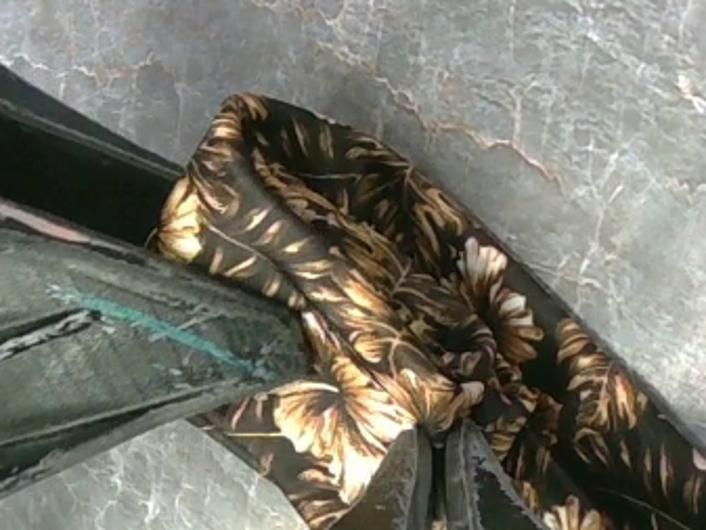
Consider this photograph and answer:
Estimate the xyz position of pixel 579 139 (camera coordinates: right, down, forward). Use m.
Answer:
(0.038, -0.021, 0.149)

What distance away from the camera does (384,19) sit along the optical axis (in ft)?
0.593

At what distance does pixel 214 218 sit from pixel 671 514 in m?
0.086

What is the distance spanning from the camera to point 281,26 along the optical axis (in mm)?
202

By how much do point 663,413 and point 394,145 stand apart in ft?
0.243

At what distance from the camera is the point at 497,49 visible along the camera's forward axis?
0.161 m

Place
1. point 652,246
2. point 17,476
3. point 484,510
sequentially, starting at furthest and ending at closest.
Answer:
1. point 17,476
2. point 652,246
3. point 484,510

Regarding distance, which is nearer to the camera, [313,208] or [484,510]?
[484,510]

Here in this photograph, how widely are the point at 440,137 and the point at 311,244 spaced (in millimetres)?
41

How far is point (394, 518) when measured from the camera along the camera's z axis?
3.97 inches

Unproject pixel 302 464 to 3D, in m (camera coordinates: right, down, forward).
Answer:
(-0.008, 0.032, 0.144)

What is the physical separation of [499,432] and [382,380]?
2.0 cm

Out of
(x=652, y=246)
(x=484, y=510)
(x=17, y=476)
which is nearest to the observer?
(x=484, y=510)

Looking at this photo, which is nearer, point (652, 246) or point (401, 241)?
point (652, 246)

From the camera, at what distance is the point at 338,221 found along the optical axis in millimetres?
153

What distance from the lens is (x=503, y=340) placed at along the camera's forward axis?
0.497 ft

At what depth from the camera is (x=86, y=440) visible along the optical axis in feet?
0.517

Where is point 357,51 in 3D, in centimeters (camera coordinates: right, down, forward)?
(0.2, -4.2, 18.6)

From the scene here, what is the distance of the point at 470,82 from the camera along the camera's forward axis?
0.543 feet

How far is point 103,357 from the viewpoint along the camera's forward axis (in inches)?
5.89

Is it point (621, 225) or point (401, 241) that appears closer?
point (621, 225)

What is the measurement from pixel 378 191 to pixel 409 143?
0.014 meters

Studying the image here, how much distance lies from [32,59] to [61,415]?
6.15 inches
